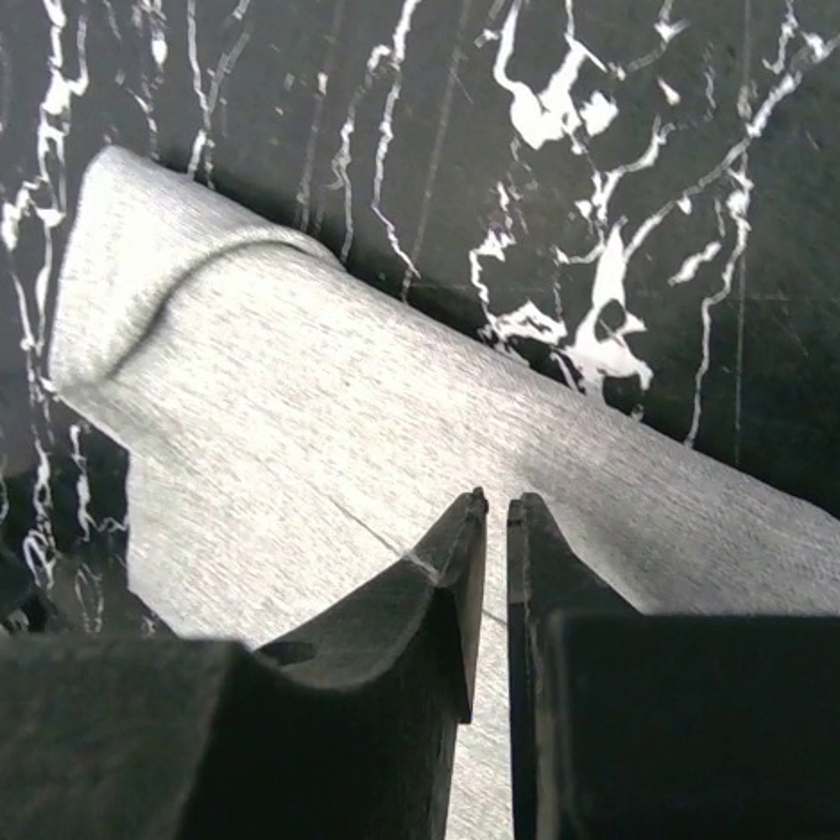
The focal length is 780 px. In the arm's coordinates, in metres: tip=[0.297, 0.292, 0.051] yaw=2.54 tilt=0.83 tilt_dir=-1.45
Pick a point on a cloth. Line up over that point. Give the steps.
Cloth: at (310, 414)
Spot straight below the gripper: (540, 483)
Gap right in the picture ≈ -0.074 m
Gap up in the picture ≈ 0.002 m
Picture right, in the arm's axes = (cos(yaw), sin(yaw)) = (cos(2.54), sin(2.54)) = (-0.824, 0.566)
Picture up, in the arm's axes = (-sin(yaw), cos(yaw)) = (-0.566, -0.824)
Move = gap right · picture right + gap up · picture up = -0.074 · (-0.824, 0.566) + 0.002 · (-0.566, -0.824) = (0.060, -0.044) m
Goal = tip + move = (0.297, 0.292) + (0.060, -0.044) = (0.357, 0.248) m
Distance to move = √(0.060² + (-0.044)²) = 0.074 m
Lined up already (within 0.02 m)? 0.074 ≥ 0.02, so no
